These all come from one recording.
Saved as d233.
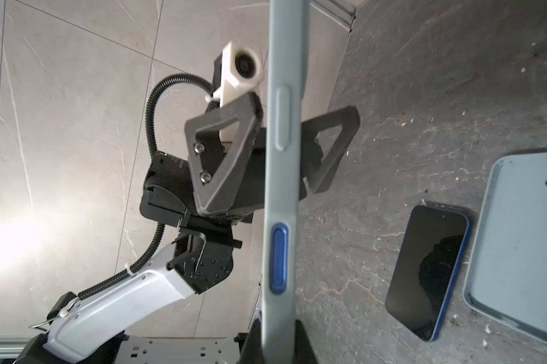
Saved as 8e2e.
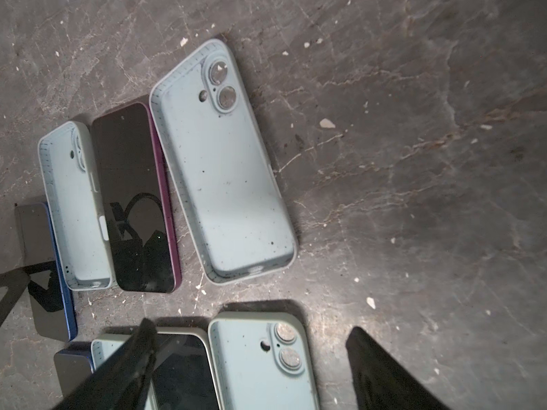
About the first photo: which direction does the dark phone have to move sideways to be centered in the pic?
left

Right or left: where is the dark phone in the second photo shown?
left

